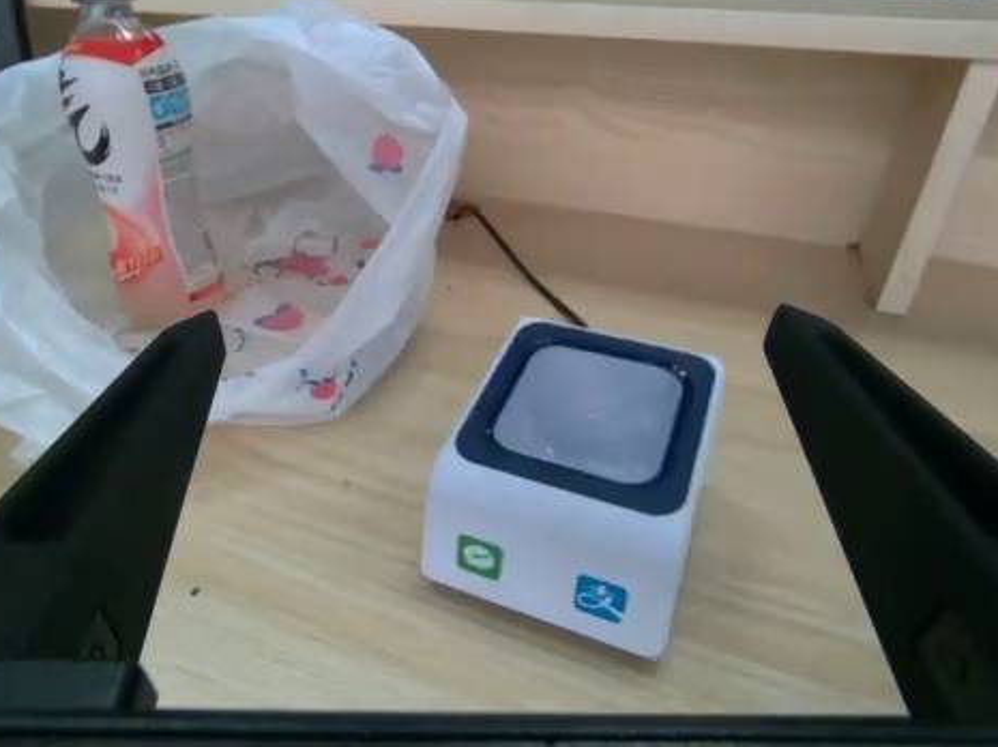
Give your best guess for how wide the white barcode scanner seen at (580, 490) is. Use inches. A rough figure will do. Return JSON.
Answer:
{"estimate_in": 4}
Measure the straight-line distance from the white barcode scanner seen at (580, 490) to the pink bottle seen at (149, 179). Use inches. A rough figure will do. Return JSON.
Answer:
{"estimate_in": 12}
Could you estimate how far the pink bottle seen at (149, 179) is from the camera (inches)? A rough figure will do. Return JSON.
Answer:
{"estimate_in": 16}
